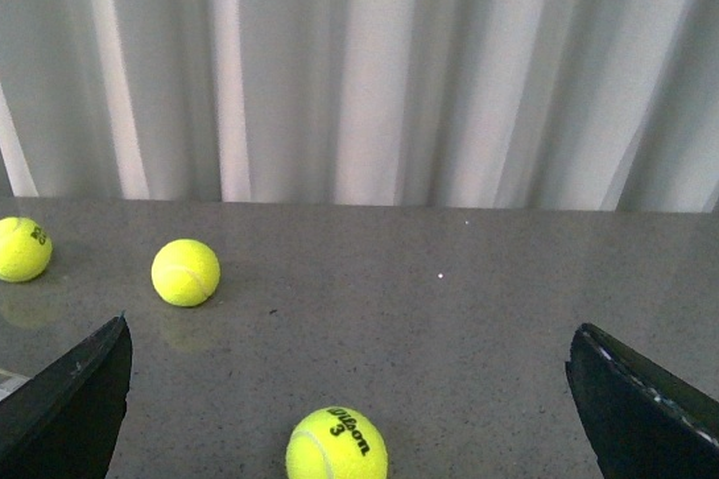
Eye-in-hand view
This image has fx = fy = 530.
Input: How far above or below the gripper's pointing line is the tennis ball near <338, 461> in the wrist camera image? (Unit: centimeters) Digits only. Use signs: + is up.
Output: -22.4
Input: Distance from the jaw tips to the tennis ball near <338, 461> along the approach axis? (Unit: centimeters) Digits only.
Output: 13.0
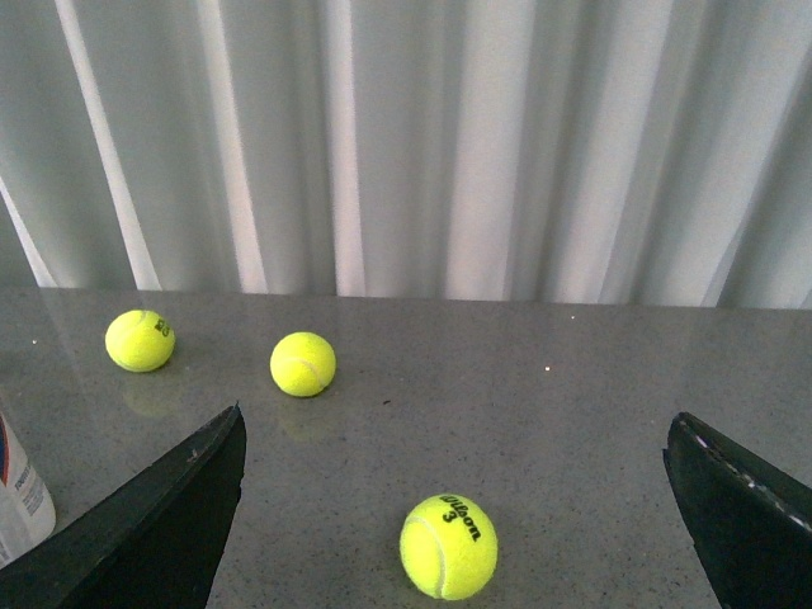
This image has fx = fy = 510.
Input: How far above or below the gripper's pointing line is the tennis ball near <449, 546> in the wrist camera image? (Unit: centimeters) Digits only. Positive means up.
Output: -22.3
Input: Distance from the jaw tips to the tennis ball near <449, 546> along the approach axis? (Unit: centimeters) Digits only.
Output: 12.8
